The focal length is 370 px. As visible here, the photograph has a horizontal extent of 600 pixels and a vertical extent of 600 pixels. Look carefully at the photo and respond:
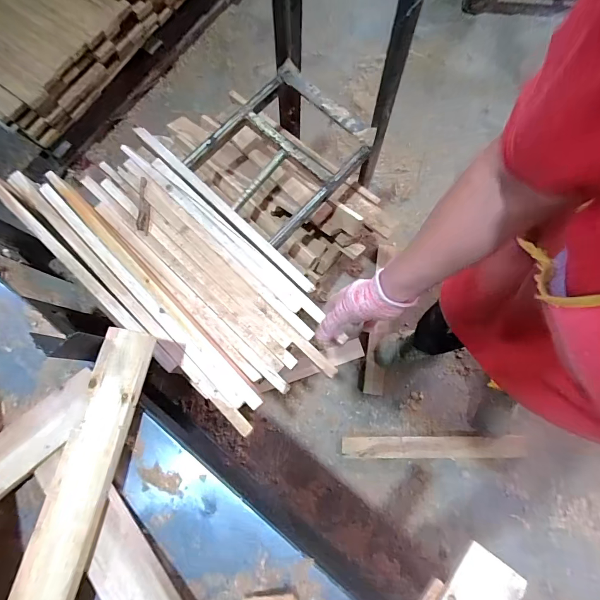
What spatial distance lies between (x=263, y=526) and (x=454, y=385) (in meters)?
0.93

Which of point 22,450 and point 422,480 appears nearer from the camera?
point 22,450

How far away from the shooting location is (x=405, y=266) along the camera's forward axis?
454mm

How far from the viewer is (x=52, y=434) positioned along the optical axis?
1.454 ft

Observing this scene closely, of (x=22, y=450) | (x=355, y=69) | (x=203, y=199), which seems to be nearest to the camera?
(x=22, y=450)

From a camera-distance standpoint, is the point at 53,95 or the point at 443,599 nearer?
the point at 443,599

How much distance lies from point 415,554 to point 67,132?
176.1 centimetres

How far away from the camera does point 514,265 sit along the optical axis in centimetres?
51.2

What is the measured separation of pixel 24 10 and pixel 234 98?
0.83 meters

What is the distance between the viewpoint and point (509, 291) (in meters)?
0.56

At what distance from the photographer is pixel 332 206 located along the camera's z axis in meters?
0.89

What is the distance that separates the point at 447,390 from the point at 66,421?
42.05 inches

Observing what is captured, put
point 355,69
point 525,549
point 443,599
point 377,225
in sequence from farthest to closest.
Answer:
1. point 355,69
2. point 525,549
3. point 377,225
4. point 443,599

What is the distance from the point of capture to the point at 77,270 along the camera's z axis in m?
0.60

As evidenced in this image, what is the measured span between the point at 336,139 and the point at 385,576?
57.50 inches

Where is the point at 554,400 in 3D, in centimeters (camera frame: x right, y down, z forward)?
(41.9, 16.6, 61.1)

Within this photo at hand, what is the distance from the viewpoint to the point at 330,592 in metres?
0.42

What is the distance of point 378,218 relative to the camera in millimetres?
920

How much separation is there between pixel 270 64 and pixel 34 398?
160.7cm

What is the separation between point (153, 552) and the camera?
1.362ft

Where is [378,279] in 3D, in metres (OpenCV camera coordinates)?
(0.108, -0.028, 0.507)

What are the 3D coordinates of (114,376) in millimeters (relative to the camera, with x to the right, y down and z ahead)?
(-222, 91, 442)

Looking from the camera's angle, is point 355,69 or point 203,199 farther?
point 355,69
